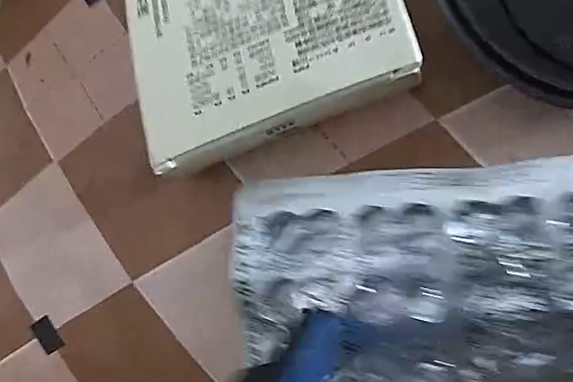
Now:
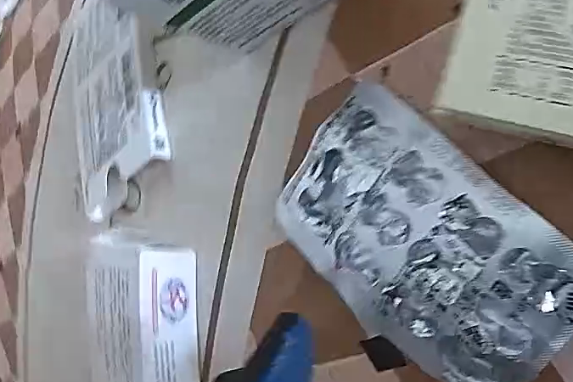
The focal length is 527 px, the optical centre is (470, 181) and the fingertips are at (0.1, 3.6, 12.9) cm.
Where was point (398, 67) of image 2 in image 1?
[37, 51]
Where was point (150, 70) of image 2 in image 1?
out of view
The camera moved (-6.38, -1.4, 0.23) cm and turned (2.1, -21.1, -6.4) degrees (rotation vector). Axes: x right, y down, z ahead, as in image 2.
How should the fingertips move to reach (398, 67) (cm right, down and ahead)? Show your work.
In image 1: (37, 51)
Lens distortion: too large to triangulate
Estimated depth ≈ 17.7 cm
Right of the camera = (x - centre x) · depth / focal length = (398 - 470) · 17.7 / 527 = -2.4 cm
Down from the camera = (y - centre y) · depth / focal length = (67 - 181) · 17.7 / 527 = -3.8 cm
Offset = (right, down, depth) - fingertips = (-2.4, -3.8, 17.7) - (0.1, 3.6, 12.9) = (-2.5, -7.4, 4.8) cm
Between the fingers? no
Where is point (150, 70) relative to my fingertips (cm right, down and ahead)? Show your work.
In image 1: out of view, so can't triangulate
Estimated depth ≈ 22.8 cm
Right of the camera ≈ -16.3 cm
Down from the camera ≈ -5.7 cm
Offset = (right, down, depth) - fingertips = (-16.3, -5.7, 22.8) - (0.1, 3.6, 12.9) = (-16.4, -9.3, 9.9) cm
Between the fingers? no
